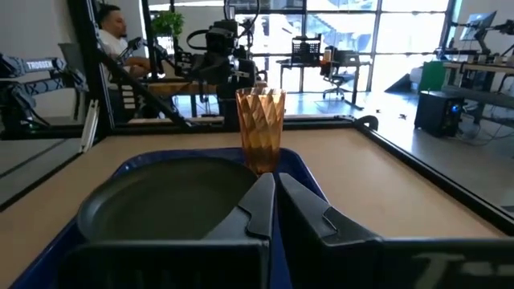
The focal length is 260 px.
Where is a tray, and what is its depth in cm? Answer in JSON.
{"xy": [38, 276], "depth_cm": 27.2}
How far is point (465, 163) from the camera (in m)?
2.858
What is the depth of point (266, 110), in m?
0.483
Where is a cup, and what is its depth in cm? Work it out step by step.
Position in the image: (261, 100)
Edges: (240, 130), (281, 130)
Apparent size = 281 - 240 = 41 px
Real size ≈ 8.0 cm
Depth = focal length × real size / apparent size = 260 × 8.0 / 41 = 50.7 cm
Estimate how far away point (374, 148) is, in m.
0.671
